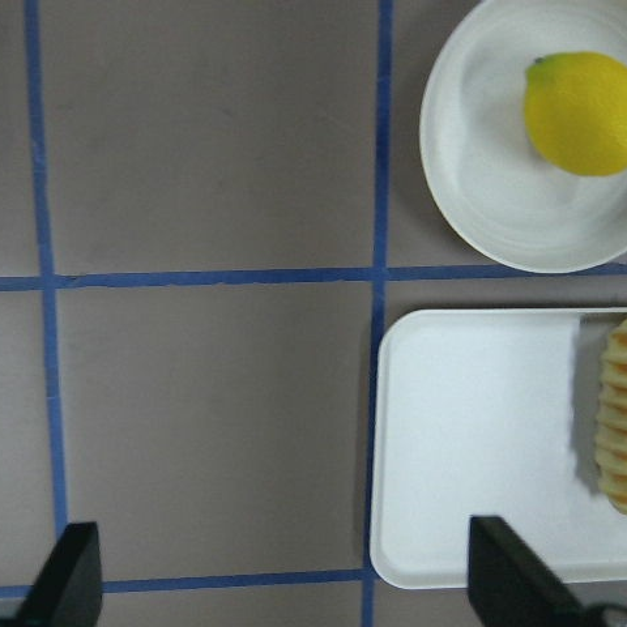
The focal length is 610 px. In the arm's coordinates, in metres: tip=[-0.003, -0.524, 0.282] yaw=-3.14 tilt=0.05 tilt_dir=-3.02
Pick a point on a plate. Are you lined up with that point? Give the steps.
Plate: at (536, 216)
Going straight down, the gripper lands at: (233, 350)
Error right in the image: about 0.222 m
Error up in the image: about 0.095 m
Image right, in the arm's axes = (cos(yaw), sin(yaw)) = (cos(-3.14), sin(-3.14)) = (-1.000, -0.002)
Image up, in the arm's axes = (-sin(yaw), cos(yaw)) = (0.002, -1.000)
Move = error right * image right + error up * image up = 0.222 * (-1.000, -0.002) + 0.095 * (0.002, -1.000) = (-0.222, -0.095) m
Target = tip + move = (-0.003, -0.524) + (-0.222, -0.095) = (-0.225, -0.619) m
Length of the move = sqrt((-0.222)^2 + (-0.095)^2) = 0.241 m
Lined up (within 0.02 m)? 0.241 >= 0.02, so no
